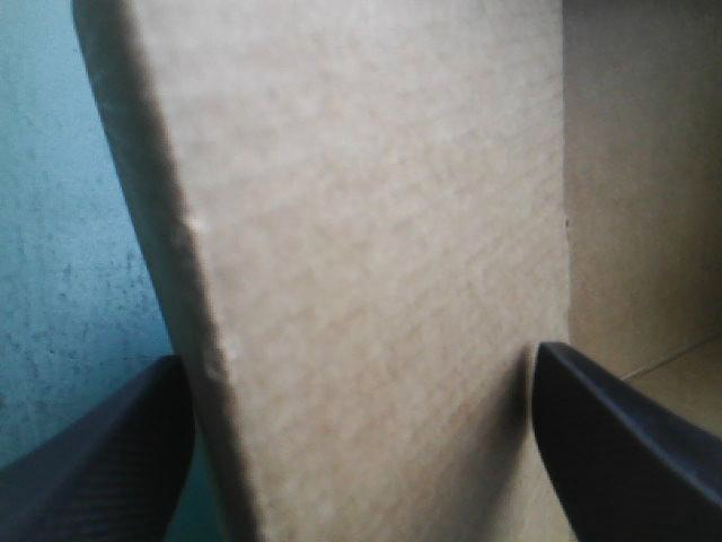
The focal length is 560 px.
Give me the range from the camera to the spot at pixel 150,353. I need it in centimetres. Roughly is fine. 32 cm
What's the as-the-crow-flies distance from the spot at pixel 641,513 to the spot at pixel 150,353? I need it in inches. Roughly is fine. 11 in
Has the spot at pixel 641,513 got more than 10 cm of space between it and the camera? no
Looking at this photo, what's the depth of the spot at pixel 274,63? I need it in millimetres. 69 mm
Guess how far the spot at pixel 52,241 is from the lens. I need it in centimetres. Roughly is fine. 31 cm
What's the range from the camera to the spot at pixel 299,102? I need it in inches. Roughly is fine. 3 in
